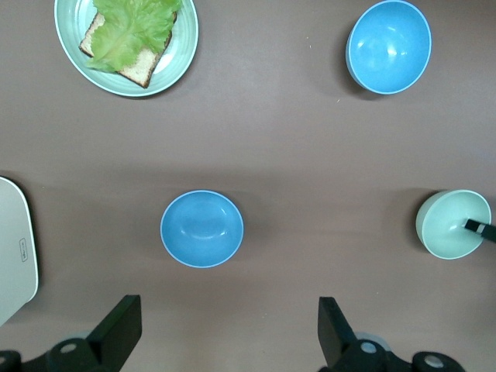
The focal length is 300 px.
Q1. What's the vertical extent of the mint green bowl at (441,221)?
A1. 3.9 cm

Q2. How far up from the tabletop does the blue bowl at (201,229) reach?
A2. 3.4 cm

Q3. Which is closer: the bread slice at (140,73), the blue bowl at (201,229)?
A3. the bread slice

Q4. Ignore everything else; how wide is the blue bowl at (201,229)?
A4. 13.5 cm

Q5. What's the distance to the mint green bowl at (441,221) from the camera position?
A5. 58.4 cm

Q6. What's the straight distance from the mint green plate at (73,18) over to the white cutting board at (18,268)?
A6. 39.0 cm

